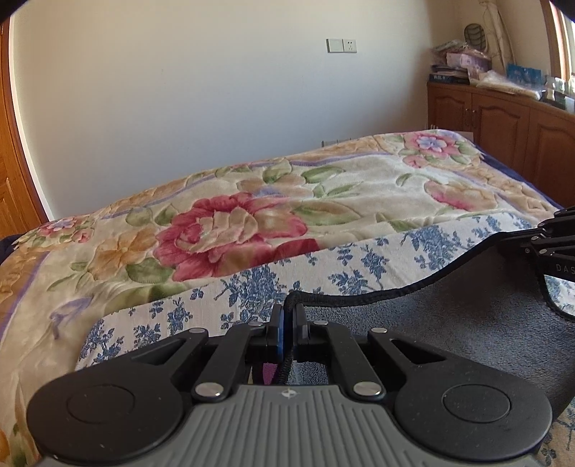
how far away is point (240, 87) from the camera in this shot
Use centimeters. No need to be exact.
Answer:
It's 114 cm away.
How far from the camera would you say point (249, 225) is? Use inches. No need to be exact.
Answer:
Somewhere near 17 in.
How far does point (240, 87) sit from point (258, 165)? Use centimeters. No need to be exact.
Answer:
Best guess: 81 cm.
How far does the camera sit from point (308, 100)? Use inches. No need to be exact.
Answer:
Point (308, 100) sits about 49 in away.
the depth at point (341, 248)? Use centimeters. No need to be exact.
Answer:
Maybe 31 cm.
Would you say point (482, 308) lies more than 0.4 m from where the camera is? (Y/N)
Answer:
N
